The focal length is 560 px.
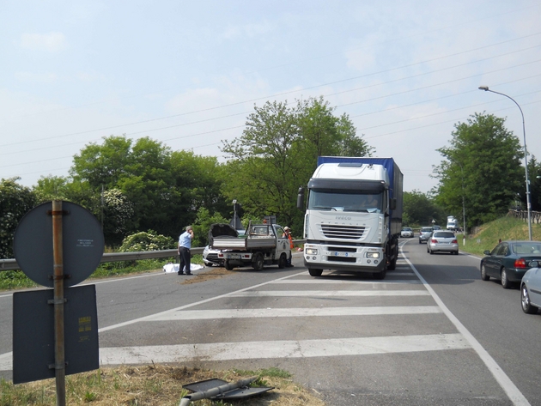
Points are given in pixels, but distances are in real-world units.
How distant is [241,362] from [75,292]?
3078 millimetres

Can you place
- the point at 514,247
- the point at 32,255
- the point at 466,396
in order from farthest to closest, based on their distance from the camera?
the point at 514,247 > the point at 466,396 > the point at 32,255

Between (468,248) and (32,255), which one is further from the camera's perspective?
(468,248)

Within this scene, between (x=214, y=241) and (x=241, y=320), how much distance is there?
11.7m

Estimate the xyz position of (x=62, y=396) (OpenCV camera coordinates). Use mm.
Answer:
(-1530, 1420, 4122)

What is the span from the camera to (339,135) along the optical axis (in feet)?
210

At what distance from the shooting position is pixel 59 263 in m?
4.08

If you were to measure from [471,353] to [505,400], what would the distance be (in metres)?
2.03

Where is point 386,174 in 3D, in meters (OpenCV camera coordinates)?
(3.96, -0.97, 19.09)

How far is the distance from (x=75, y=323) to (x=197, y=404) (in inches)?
53.7

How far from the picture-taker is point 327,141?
55.3 meters

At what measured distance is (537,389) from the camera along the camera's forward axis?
18.8 ft

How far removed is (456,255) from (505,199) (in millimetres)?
31644

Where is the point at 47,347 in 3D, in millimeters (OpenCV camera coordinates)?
(-1645, 1065, 4142)

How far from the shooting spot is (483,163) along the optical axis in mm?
64153

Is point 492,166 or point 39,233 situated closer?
point 39,233

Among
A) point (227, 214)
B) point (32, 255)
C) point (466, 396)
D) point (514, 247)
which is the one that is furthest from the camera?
point (227, 214)

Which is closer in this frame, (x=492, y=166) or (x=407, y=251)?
(x=407, y=251)

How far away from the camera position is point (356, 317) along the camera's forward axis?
409 inches

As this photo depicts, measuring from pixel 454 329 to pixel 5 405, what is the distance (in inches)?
267

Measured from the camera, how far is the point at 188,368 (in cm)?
614

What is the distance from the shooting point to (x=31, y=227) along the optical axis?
159 inches

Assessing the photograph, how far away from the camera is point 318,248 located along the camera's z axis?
17.9 meters
